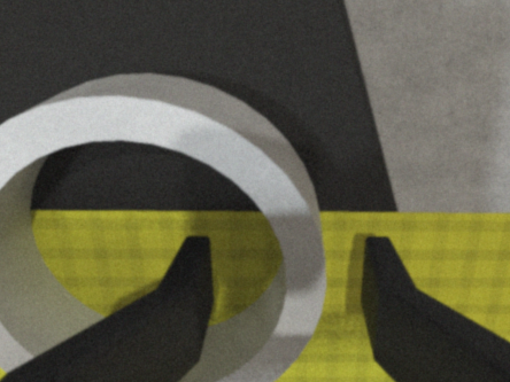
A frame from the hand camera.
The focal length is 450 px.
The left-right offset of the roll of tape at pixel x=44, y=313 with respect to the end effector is 71 mm left.
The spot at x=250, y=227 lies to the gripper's left.
